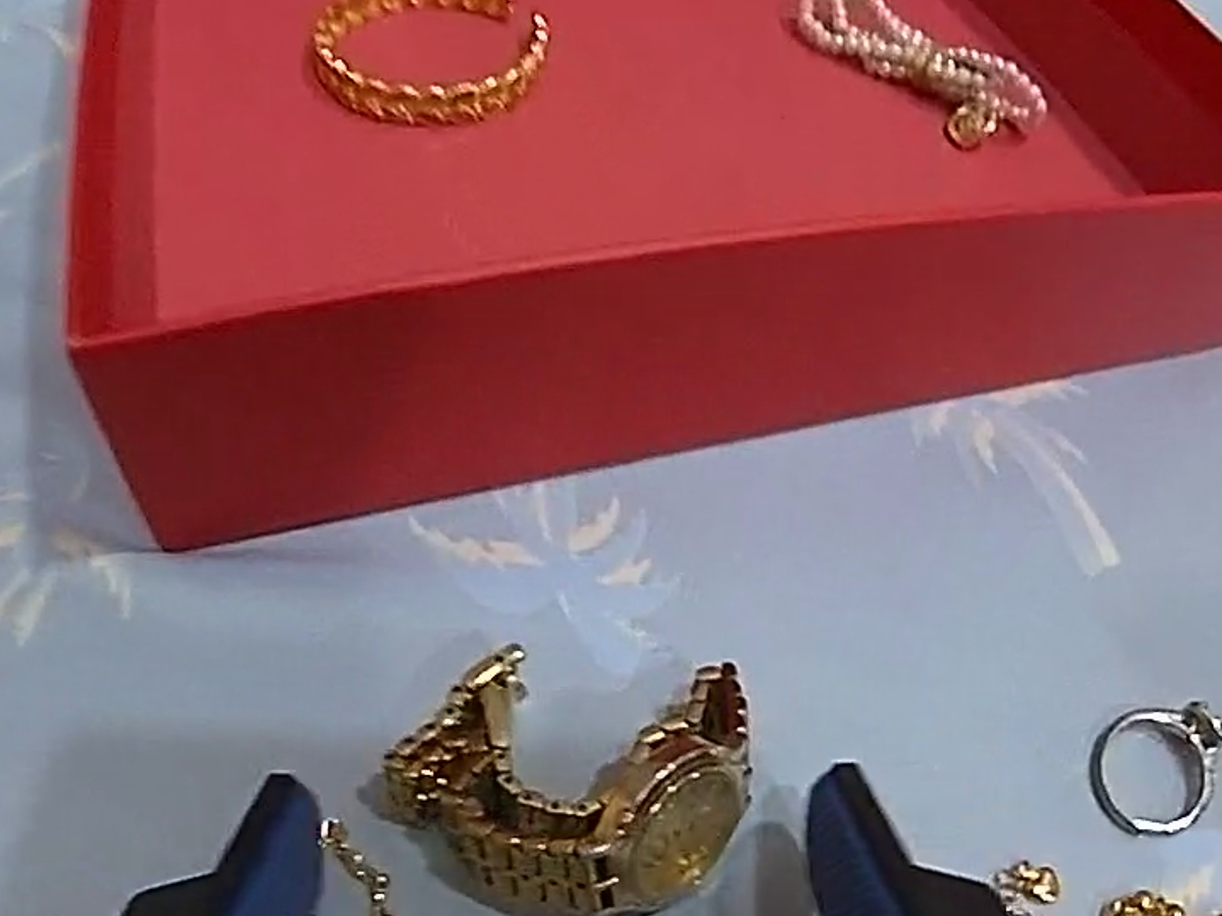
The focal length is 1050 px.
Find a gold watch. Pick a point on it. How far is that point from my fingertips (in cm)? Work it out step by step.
Where the fingertips would meet: pixel (552, 785), depth ≈ 13.1 cm
Gold watch: pixel (653, 825), depth ≈ 11.5 cm
Ahead = object depth − fingertip depth = 11.5 − 13.1 = -1.6 cm
Right of the fingertips ≈ 1.2 cm
Down from the fingertips ≈ 0.1 cm
Straight-line distance = √(ahead² + right² + down²) = √((-1.6)² + 1.2² + 0.1²) = 2.0 cm
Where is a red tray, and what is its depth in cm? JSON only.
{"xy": [265, 311], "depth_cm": 12.1}
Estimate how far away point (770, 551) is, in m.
0.16
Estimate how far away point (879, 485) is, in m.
0.17
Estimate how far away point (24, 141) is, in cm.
22.7
